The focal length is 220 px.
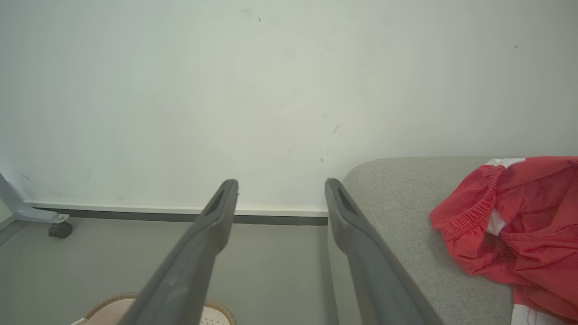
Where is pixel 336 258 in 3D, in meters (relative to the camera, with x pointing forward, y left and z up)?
(0.416, -0.089, -0.148)

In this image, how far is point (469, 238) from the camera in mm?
214

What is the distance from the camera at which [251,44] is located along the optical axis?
472 millimetres

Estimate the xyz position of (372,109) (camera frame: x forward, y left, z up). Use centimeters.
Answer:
(52.7, -20.0, 17.3)

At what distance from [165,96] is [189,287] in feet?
2.014

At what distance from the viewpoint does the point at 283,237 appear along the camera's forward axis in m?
0.708

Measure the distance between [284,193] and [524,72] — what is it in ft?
2.126

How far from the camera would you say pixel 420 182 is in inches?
14.10

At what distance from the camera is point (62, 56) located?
19.96 inches

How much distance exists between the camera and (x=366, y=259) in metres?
0.068

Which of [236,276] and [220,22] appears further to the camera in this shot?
[236,276]

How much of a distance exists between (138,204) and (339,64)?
77.2 centimetres

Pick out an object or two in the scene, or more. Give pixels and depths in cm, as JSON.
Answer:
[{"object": "red garment", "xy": [519, 221], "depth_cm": 20.2}, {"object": "seat", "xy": [406, 203], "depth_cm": 32.6}]

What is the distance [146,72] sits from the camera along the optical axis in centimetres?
51.8

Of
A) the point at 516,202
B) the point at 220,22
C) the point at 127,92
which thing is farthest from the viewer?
the point at 127,92

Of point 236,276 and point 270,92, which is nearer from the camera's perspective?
point 270,92

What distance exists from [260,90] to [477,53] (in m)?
0.481

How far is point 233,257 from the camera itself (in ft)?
2.143
